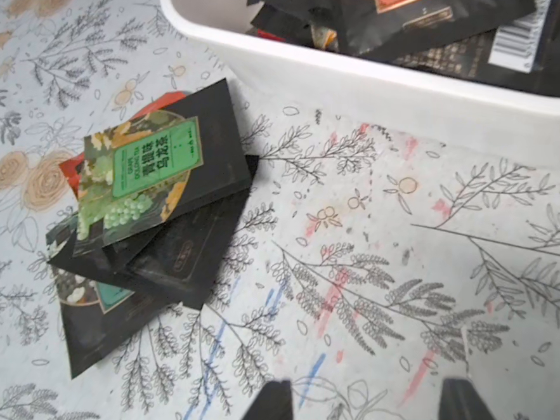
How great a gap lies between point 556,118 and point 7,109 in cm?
37.4

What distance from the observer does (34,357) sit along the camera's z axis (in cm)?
25.7

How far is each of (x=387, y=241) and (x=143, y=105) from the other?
19.0cm

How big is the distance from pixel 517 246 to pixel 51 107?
0.32 m

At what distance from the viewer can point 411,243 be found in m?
0.19

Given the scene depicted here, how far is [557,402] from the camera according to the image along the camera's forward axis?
0.14m

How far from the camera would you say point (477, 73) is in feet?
0.50

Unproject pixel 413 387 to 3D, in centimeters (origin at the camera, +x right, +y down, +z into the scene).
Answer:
(5.3, 6.5, 16.9)

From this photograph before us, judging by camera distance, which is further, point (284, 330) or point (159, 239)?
point (159, 239)

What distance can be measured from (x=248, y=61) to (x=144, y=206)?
8.6cm

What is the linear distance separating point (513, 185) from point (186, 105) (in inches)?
7.04

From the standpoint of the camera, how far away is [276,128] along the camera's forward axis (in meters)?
0.24

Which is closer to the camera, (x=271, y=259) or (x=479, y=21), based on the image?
(x=479, y=21)

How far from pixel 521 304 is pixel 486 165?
59mm

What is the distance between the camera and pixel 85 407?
23.2 cm

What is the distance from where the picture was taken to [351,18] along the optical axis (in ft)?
0.57

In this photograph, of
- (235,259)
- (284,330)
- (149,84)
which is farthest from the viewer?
(149,84)

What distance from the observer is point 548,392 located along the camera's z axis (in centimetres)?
14.7

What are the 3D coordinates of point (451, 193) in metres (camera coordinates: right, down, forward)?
(0.079, -0.007, 0.187)

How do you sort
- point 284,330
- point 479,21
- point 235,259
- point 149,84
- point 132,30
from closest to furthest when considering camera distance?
point 479,21
point 284,330
point 235,259
point 149,84
point 132,30

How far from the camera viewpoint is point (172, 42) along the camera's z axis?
0.31 m

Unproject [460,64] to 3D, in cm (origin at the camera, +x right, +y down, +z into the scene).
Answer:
(7.2, -5.4, 15.6)

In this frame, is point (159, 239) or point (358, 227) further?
point (159, 239)
